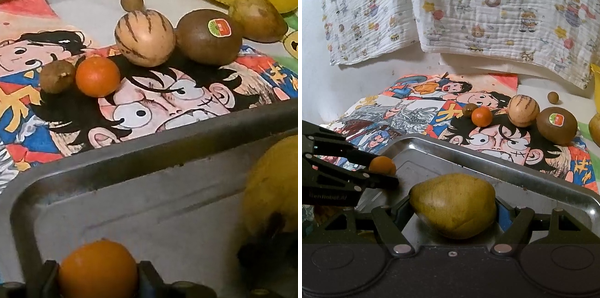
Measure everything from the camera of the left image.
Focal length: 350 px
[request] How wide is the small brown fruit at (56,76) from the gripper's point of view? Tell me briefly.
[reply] 28 millimetres, roughly.
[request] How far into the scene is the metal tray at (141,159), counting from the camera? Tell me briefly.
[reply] About 216 millimetres.
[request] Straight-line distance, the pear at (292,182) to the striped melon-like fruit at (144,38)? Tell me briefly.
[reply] Roughly 185 millimetres.
